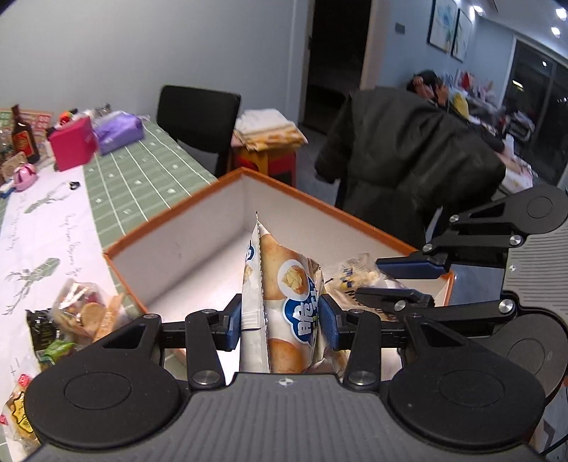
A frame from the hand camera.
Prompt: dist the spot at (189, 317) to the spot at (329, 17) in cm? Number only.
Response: 273

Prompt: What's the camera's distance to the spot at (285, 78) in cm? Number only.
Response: 123

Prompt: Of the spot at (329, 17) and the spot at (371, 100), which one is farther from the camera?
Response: spot at (329, 17)

